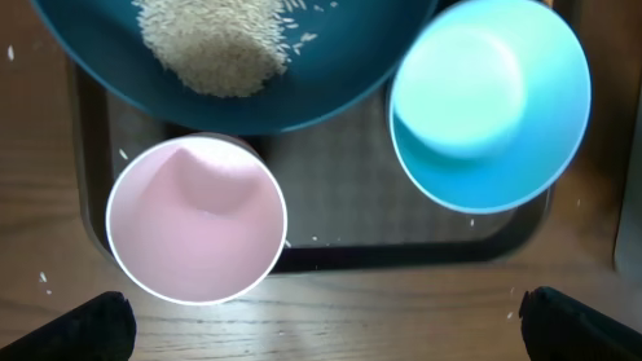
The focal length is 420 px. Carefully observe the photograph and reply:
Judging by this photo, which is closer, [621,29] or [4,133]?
[4,133]

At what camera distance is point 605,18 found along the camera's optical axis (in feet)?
0.898

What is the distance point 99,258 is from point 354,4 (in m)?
0.222

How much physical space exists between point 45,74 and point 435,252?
270 mm

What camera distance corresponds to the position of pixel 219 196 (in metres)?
0.262

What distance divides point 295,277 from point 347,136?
0.337ft

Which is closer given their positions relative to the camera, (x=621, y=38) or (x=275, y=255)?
(x=275, y=255)

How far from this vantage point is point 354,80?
223mm

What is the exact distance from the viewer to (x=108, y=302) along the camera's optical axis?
0.090 meters

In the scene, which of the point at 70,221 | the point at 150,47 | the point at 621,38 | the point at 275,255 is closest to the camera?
the point at 275,255

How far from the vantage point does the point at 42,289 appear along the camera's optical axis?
0.267 m

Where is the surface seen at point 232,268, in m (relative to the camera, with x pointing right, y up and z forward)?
(-0.043, -0.043, 0.207)

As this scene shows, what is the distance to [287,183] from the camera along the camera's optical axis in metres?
0.271

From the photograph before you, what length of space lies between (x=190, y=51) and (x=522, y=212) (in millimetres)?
245

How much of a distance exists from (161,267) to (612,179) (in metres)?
0.314

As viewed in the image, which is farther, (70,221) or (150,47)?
(70,221)

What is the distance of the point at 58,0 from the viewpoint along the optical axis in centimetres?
19.2

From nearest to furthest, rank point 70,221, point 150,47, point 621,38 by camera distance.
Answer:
point 150,47
point 70,221
point 621,38

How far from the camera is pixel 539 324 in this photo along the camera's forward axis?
85 millimetres

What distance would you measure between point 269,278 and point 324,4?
18.0cm

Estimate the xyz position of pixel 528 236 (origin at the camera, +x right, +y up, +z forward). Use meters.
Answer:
(0.149, -0.040, 0.301)

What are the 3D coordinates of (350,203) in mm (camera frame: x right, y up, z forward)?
(19, -15, 281)

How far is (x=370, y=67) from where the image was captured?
0.725 feet
